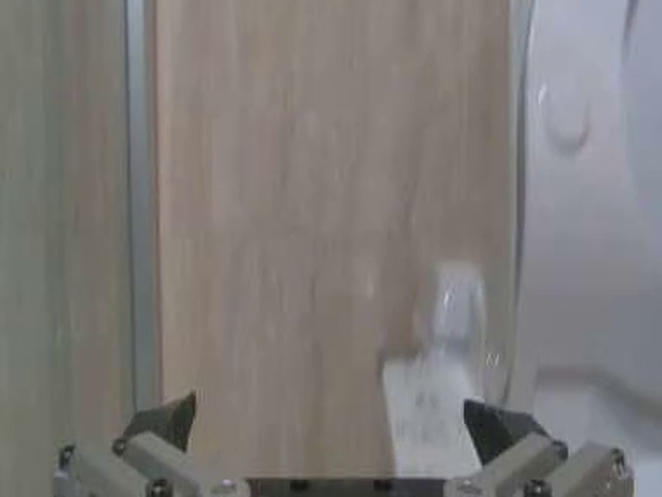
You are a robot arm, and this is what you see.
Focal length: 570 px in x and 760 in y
### Looking at this photo, what's the depth of the surface at column 204, row 202?
29.8 inches.

### distance camera the surface at column 633, row 209
17.3 inches.

### What depth would a depth sensor at the camera report for the surface at column 231, row 377?
30.0 inches.

### Which is the more distant of the surface at column 450, row 424 and the surface at column 169, row 58?
The surface at column 169, row 58.

### Distance of the surface at column 346, row 466 from camera < 20 inches? Answer yes or no.
No.

